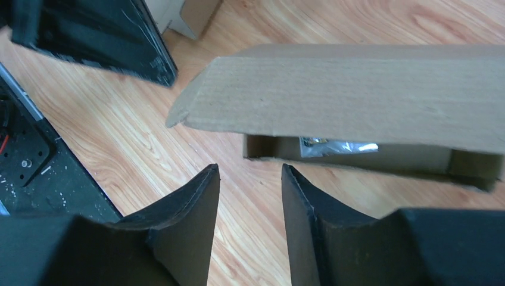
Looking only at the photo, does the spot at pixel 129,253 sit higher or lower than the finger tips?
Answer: The spot at pixel 129,253 is lower in the photo.
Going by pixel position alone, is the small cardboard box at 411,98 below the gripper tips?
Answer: No.
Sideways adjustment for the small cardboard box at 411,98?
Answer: From here, 6.8cm to the right.
